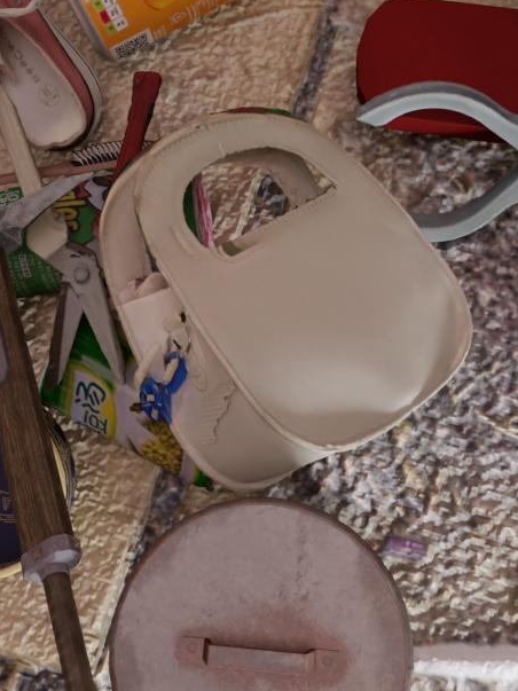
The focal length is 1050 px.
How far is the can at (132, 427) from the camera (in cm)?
63.2
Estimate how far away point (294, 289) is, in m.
0.543
